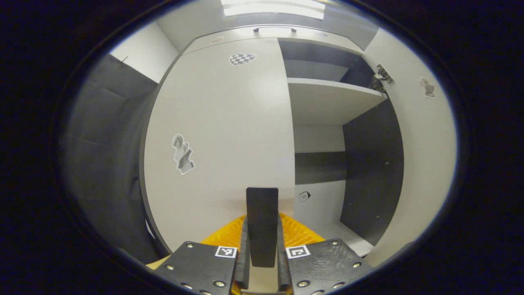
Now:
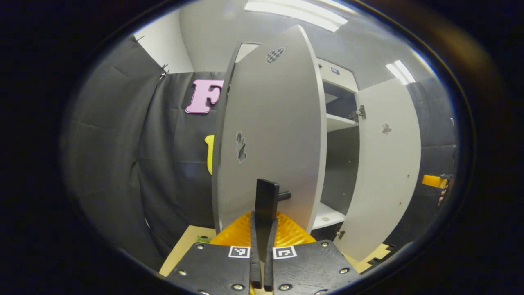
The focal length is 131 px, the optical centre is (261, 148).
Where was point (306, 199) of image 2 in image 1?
moved
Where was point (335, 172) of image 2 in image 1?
[361, 182]
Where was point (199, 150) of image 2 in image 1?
hidden
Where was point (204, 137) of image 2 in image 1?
hidden
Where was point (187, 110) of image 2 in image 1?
hidden
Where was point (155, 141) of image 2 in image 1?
hidden
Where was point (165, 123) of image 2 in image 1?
hidden
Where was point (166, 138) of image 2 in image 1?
hidden
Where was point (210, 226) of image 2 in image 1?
hidden
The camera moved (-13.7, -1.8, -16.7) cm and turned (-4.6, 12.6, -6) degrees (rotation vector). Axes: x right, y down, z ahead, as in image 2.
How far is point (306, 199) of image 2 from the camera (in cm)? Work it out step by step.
Match in image 1: it moved, so can't triangulate
Depth ≈ 11.7 cm
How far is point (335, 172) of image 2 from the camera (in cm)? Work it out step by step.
Match in image 1: (361, 182)
Lens distortion: too large to triangulate
Depth ≈ 55.0 cm
